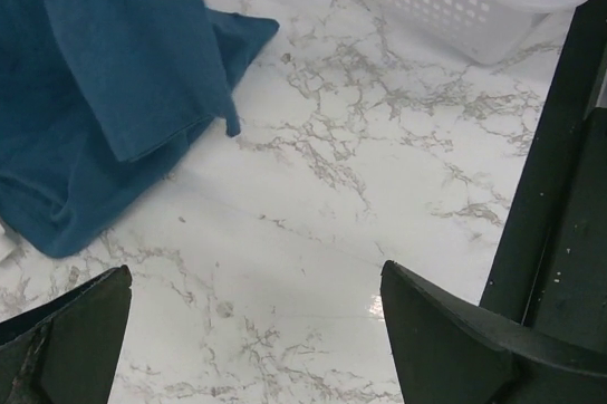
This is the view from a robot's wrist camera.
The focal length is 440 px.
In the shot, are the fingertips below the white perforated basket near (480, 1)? yes
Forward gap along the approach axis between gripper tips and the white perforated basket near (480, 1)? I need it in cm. 24.4
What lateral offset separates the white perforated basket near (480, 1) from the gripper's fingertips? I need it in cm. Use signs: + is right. 16.3
